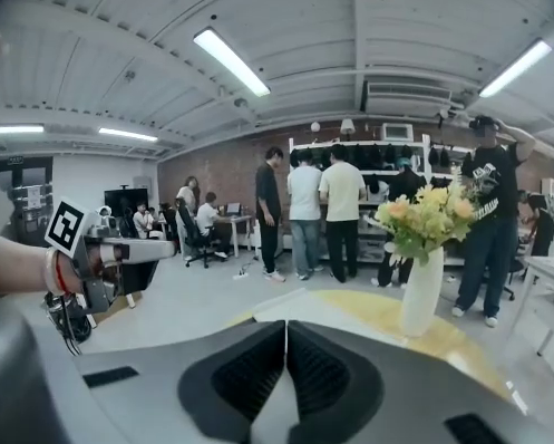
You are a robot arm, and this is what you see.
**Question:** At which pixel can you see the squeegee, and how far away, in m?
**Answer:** I don't see any squeegee in this image.

**Question:** Where along the depth axis is the vase, counting from the camera?
**Answer:** 0.26 m

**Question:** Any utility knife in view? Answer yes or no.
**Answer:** no

